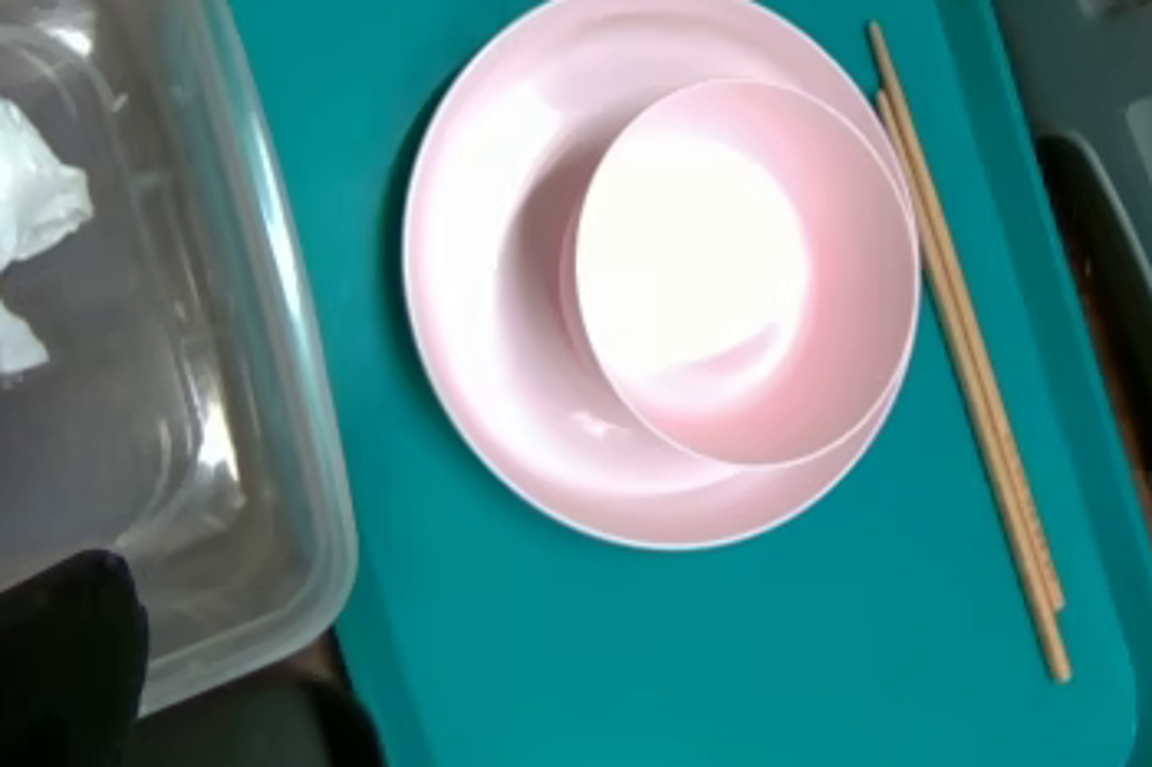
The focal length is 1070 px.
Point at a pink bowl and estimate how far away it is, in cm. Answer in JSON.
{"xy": [745, 245], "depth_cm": 37.5}
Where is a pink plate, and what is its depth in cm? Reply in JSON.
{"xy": [636, 37], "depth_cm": 36.2}
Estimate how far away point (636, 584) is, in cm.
35.1
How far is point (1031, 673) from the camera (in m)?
0.412
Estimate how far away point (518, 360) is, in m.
0.338
